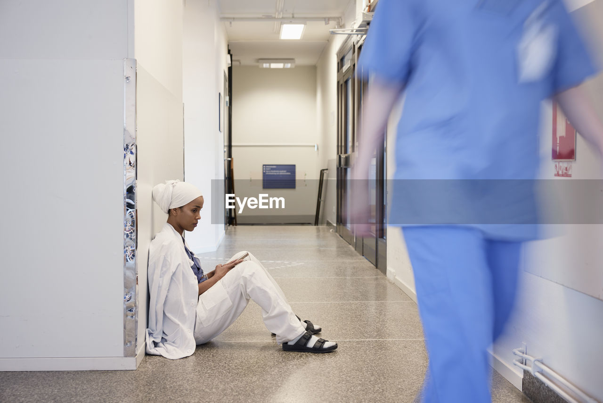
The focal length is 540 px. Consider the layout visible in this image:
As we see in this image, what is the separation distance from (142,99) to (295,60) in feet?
29.6

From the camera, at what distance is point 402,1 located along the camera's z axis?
114 cm

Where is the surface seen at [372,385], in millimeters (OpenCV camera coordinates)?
(284, 736, 2170)

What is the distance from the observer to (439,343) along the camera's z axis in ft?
3.40

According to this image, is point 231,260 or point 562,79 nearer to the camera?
point 562,79

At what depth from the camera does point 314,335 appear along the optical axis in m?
2.70

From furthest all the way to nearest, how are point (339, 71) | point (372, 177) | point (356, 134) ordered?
point (339, 71)
point (356, 134)
point (372, 177)

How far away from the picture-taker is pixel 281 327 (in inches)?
99.5

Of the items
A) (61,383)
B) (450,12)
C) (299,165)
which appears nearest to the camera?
(450,12)

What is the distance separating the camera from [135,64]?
2.30 m

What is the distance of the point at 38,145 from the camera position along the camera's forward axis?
2283 mm

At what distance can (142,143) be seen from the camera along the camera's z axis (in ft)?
7.93

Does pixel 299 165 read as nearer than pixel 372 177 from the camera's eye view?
No

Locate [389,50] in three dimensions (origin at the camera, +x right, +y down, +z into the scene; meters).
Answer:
(0.19, -0.32, 1.15)

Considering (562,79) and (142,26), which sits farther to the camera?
(142,26)

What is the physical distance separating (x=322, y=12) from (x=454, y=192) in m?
7.14

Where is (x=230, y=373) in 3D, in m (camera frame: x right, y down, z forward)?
(-0.31, 0.74, 2.33)

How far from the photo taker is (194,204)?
262 cm

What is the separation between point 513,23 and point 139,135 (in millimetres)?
1732

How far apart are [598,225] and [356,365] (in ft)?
4.04

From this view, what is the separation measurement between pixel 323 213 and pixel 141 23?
8.38 meters

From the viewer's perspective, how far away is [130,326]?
2.32m

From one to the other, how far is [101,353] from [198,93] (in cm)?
436
